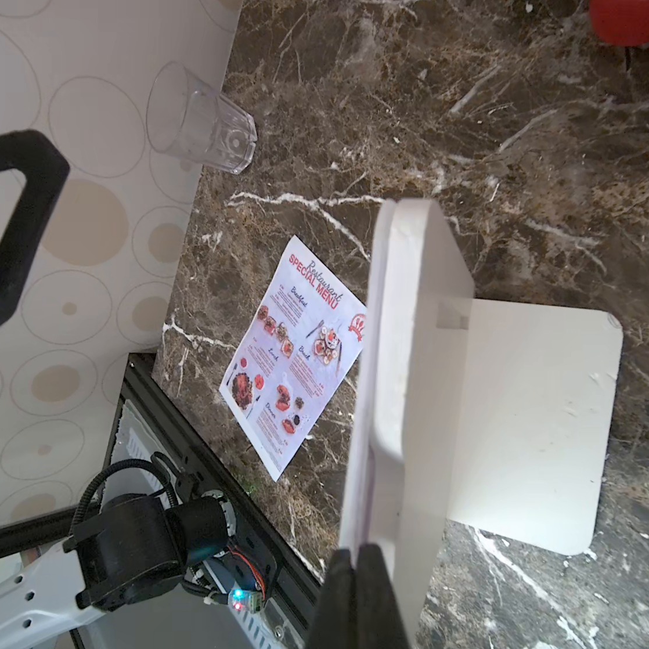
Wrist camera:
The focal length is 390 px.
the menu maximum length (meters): 0.206
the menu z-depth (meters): 0.402
